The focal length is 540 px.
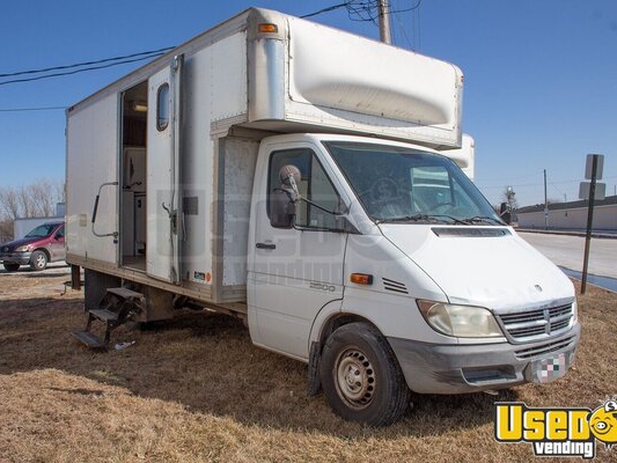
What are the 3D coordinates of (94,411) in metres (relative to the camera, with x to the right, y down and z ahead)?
(-1.79, 1.51, 4.52)

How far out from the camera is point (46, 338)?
24.4 feet

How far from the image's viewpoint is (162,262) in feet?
19.4

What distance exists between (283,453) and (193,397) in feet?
4.66

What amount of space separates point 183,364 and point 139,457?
2.35 metres

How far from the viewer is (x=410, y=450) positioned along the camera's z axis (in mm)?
3767

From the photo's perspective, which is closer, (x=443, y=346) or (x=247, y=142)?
(x=443, y=346)

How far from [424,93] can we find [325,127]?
132 centimetres

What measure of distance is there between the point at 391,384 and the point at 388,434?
0.36 metres

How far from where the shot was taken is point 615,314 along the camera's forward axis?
8928 millimetres

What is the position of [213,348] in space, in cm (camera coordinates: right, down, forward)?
(-116, 143, 662)

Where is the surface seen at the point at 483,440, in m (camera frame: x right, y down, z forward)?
(1.27, 1.52, 3.97)

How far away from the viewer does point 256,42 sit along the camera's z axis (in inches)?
181

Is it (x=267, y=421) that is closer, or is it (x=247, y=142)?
(x=267, y=421)

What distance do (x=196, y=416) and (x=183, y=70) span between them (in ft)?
11.3

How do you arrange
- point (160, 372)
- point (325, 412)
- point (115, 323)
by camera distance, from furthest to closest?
point (115, 323), point (160, 372), point (325, 412)

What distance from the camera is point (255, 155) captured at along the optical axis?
528cm

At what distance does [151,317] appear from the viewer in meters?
7.01

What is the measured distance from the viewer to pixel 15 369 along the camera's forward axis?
583 centimetres

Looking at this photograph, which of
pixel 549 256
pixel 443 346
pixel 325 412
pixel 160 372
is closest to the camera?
pixel 443 346

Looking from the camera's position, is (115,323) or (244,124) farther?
(115,323)

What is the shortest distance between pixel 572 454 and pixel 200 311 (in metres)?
6.31

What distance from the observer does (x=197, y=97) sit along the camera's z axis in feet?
18.0
